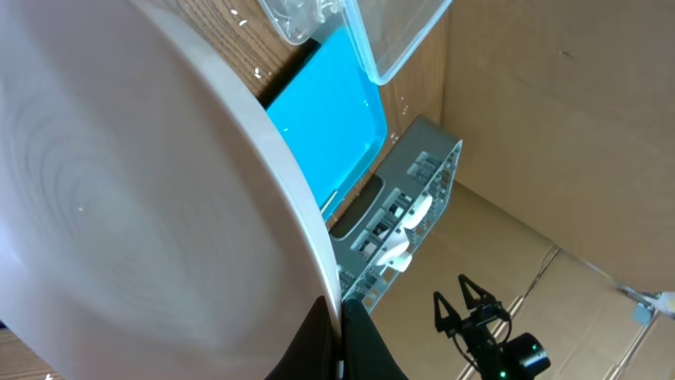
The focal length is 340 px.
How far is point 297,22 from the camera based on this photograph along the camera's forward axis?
0.975 feet

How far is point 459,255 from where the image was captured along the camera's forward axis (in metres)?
1.193

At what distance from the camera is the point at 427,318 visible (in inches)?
45.78

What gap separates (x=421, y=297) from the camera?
3.887 feet

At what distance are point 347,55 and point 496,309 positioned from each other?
0.608 m

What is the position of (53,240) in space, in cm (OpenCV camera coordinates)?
(-10.7, 1.8, 12.7)

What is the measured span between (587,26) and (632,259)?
2.323ft

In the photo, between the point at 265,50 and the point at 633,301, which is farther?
the point at 633,301

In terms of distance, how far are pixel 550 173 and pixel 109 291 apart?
2.805 ft

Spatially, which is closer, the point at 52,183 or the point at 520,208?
the point at 52,183

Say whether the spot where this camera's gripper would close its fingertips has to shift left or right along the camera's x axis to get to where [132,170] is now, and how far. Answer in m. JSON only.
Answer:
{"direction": "left", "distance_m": 0.065}

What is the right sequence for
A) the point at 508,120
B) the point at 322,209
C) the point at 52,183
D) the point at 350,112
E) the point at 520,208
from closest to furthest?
1. the point at 52,183
2. the point at 350,112
3. the point at 322,209
4. the point at 508,120
5. the point at 520,208

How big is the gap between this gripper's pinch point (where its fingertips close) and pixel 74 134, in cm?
9.5

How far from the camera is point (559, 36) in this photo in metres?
0.472

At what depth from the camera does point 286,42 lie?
313 mm

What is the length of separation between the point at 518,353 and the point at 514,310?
504 millimetres

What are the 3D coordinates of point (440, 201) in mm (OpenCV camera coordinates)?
(307, 30, 1036)

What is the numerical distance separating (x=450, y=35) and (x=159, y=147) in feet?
2.053

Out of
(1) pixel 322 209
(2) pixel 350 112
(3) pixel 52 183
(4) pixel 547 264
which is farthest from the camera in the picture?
(4) pixel 547 264

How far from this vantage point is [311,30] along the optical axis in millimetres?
313

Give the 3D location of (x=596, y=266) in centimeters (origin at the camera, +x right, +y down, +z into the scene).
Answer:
(78.4, 22.9, 103.1)

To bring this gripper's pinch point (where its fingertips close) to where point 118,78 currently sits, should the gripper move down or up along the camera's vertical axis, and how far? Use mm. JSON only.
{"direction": "up", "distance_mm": 63}

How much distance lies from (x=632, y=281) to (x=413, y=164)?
797 millimetres

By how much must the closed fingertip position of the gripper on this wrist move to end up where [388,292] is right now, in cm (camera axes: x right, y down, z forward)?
(17.6, 32.5, 111.2)

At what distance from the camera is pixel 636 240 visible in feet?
2.518

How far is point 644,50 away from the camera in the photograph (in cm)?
41.2
